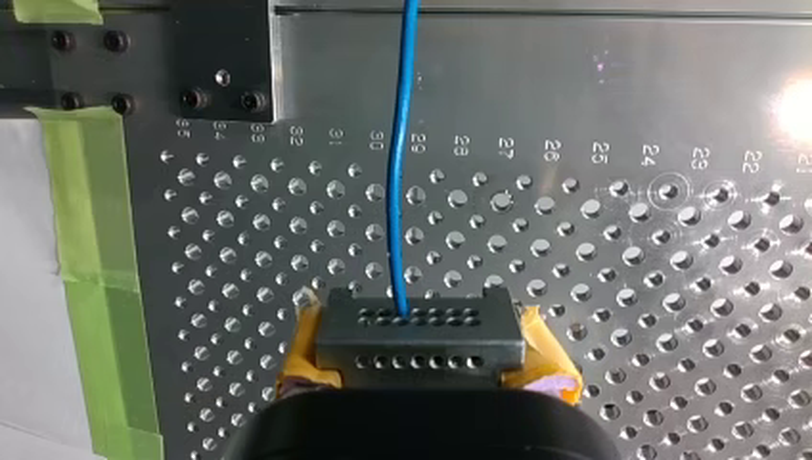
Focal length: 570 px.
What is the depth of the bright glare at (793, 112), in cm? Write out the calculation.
Real size ≈ 2.2 cm
Edges: (793, 81), (793, 138)
Size in pixels = 138 - 81 = 57 px
Depth = focal length · real size / size in pixels = 570 · 2.2 / 57 = 22.0 cm
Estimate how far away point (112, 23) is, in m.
0.281
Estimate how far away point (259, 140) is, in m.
0.282
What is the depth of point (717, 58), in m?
0.230
